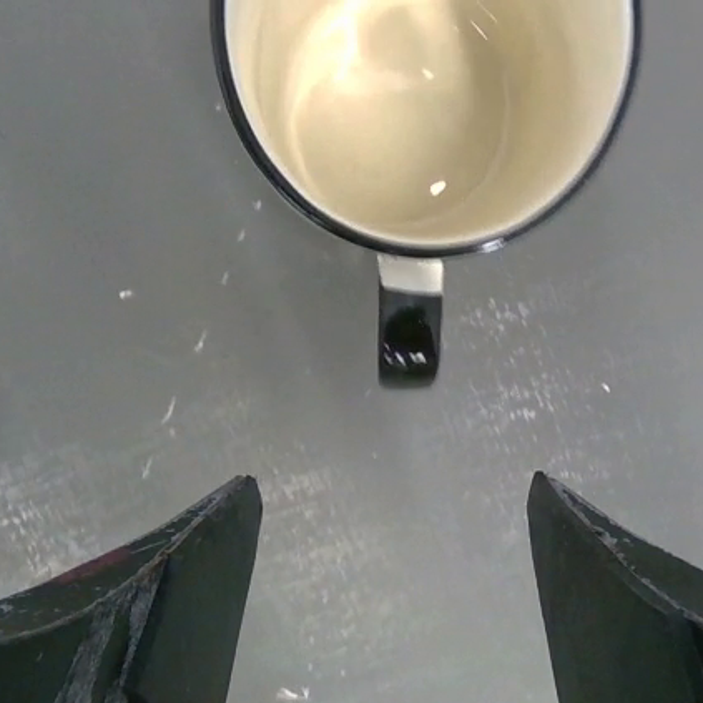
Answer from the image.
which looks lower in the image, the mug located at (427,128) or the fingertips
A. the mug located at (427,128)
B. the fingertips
B.
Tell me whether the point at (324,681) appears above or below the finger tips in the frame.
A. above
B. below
B.
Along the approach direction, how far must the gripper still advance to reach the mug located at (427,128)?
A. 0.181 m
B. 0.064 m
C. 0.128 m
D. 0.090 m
C.
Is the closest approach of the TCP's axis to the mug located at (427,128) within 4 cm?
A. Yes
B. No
A.
